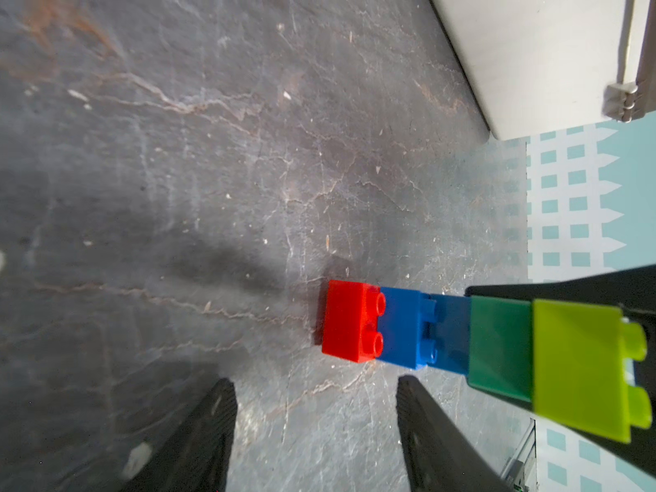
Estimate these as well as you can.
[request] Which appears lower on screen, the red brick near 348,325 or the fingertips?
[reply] The fingertips
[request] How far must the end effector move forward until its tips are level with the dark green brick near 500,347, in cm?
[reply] 1.1 centimetres
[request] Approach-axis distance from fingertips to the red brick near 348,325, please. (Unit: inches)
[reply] 1.2 inches
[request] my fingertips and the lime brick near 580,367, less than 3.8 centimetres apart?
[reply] No
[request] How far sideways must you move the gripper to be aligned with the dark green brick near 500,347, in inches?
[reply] Right by 2.7 inches
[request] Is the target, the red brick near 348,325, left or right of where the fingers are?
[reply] Right
